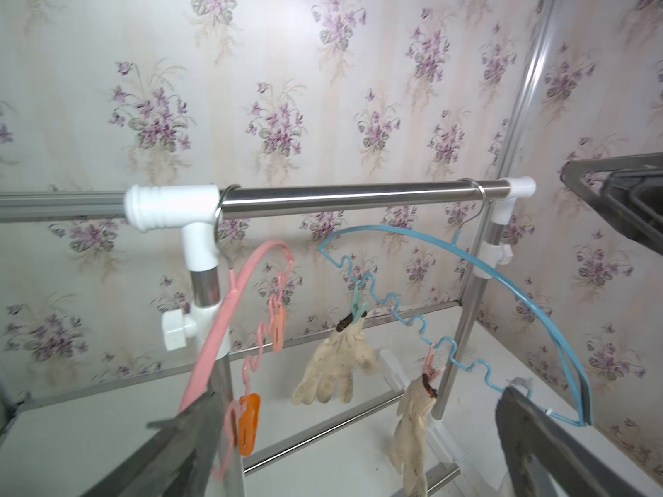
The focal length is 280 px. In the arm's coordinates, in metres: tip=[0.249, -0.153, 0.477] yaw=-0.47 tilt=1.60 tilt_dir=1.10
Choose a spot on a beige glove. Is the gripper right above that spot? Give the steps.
Beige glove: pixel (344, 349)
Where the gripper would land: below the picture
Gap right in the picture ≈ 0.007 m
Gap up in the picture ≈ 0.304 m
Picture right, in the arm's axes = (cos(yaw), sin(yaw)) = (cos(-0.47), sin(-0.47)) = (0.892, -0.453)
Picture up, in the arm's axes = (-sin(yaw), cos(yaw)) = (0.453, 0.892)
Move = gap right * picture right + gap up * picture up = 0.007 * (0.892, -0.453) + 0.304 * (0.453, 0.892) = (0.144, 0.268) m
New position = tip + move = (0.249, -0.153) + (0.144, 0.268) = (0.393, 0.115) m
Distance to move = sqrt(0.144^2 + 0.268^2) = 0.304 m
Lined up (within 0.02 m)? 0.304 >= 0.02, so no
